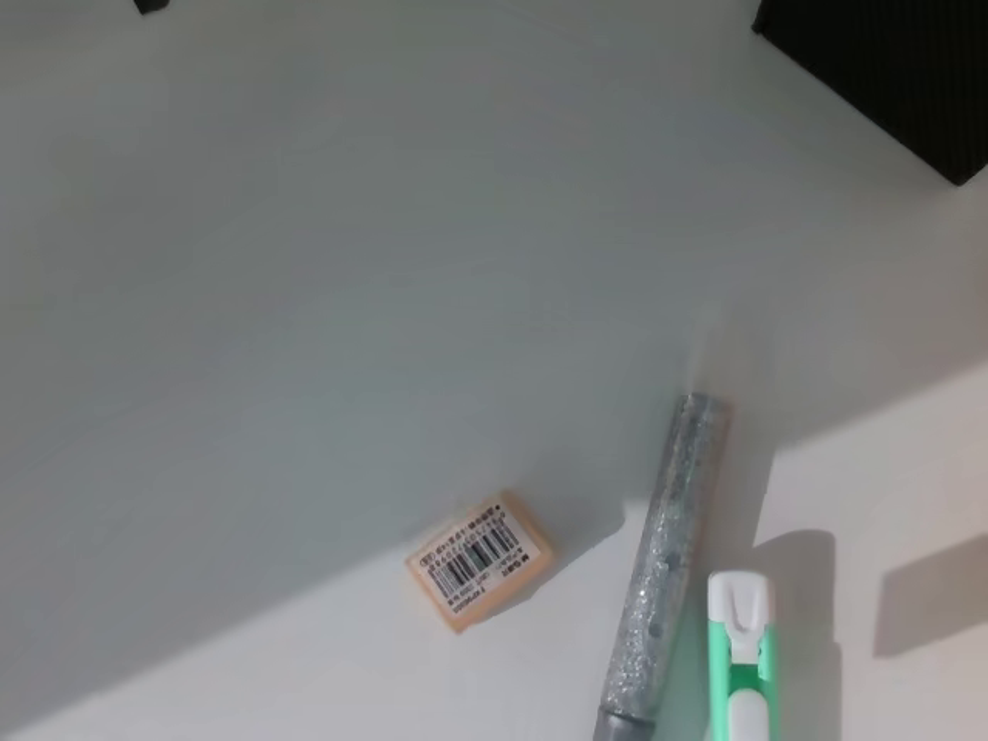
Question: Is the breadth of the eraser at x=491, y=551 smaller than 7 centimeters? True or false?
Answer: true

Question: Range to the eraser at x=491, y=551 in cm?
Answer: about 22.7 centimeters

